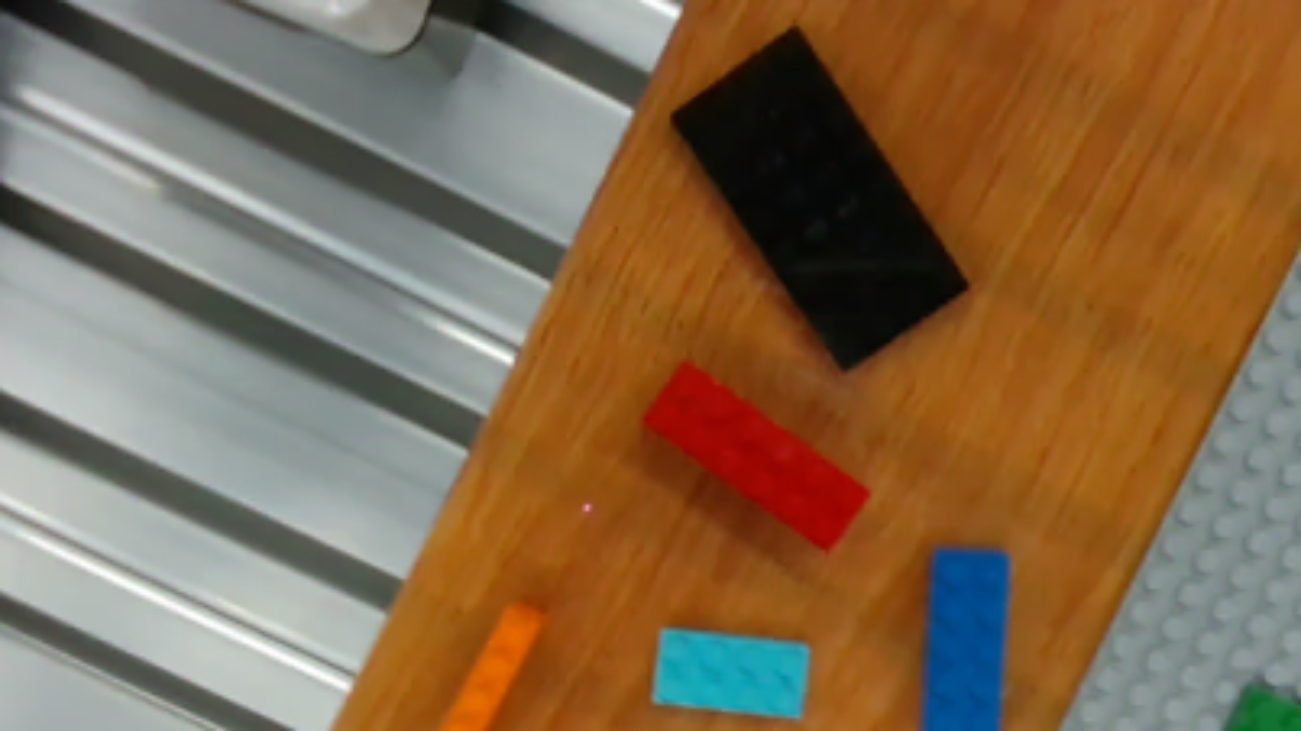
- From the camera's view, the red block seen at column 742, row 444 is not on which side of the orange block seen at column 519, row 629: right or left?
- Left.
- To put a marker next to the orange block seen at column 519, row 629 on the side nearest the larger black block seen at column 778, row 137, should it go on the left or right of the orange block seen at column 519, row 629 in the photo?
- Right.
